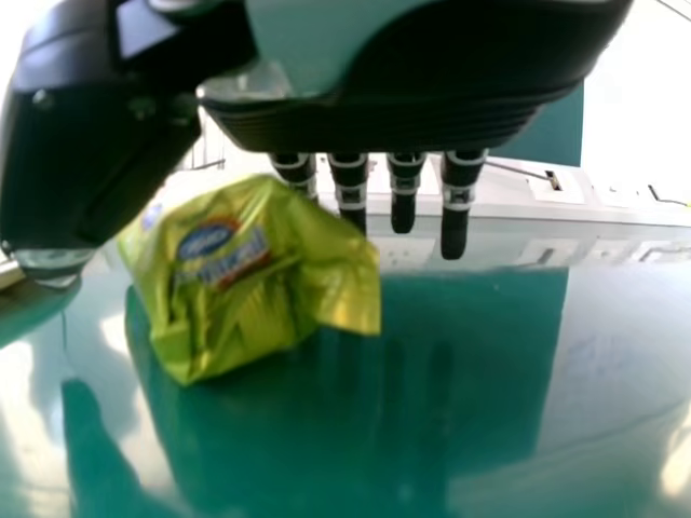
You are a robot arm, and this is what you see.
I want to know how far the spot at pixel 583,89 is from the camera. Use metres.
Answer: 0.691 m.
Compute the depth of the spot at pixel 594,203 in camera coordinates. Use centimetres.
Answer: 63.9 cm.
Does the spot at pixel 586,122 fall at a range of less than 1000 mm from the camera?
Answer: Yes.
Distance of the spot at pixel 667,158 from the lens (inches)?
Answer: 31.1 in.
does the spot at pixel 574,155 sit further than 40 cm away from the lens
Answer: Yes.
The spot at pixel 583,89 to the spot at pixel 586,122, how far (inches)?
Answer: 2.6 in.
